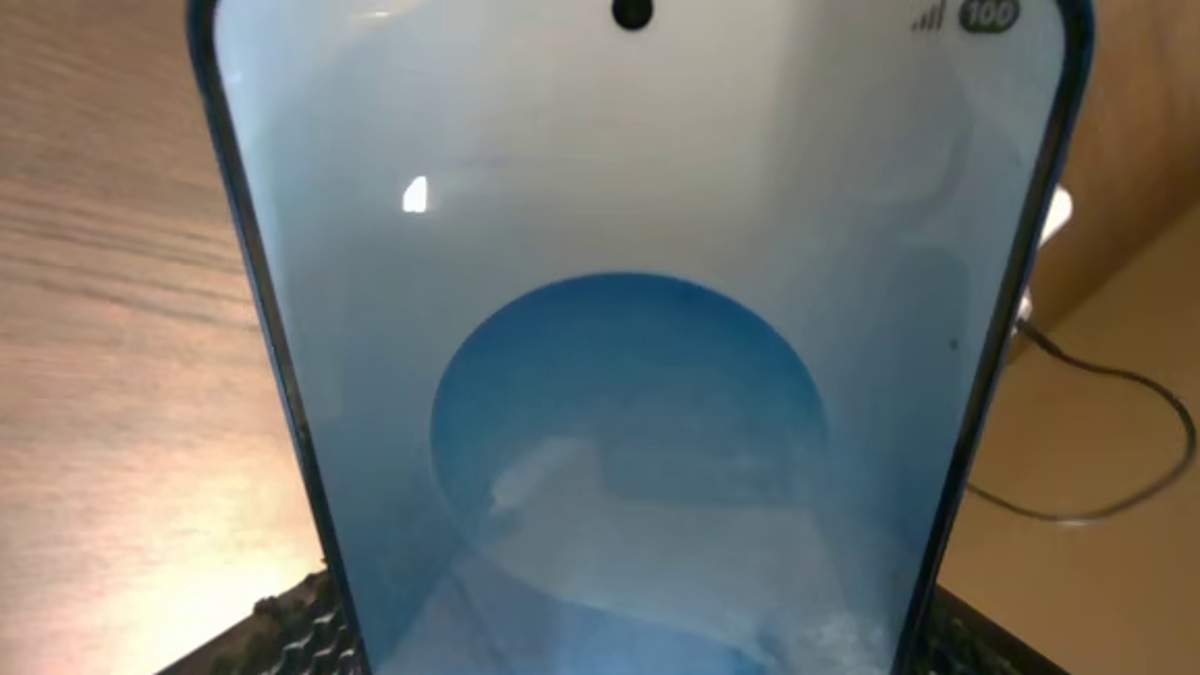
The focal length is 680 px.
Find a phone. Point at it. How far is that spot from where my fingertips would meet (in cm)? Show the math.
Where the fingertips would meet: pixel (636, 614), depth ≈ 9.5 cm
Phone: pixel (638, 225), depth ≈ 6.7 cm
Forward = object depth − fingertip depth = 6.7 − 9.5 = -2.8 cm
Right of the fingertips ≈ 0.1 cm
Down from the fingertips ≈ -4.8 cm
Straight-line distance = √(forward² + right² + down²) = √((-2.8)² + 0.1² + (-4.8)²) = 5.6 cm
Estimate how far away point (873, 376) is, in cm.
7.2
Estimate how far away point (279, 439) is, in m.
0.26
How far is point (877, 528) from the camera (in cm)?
8.0
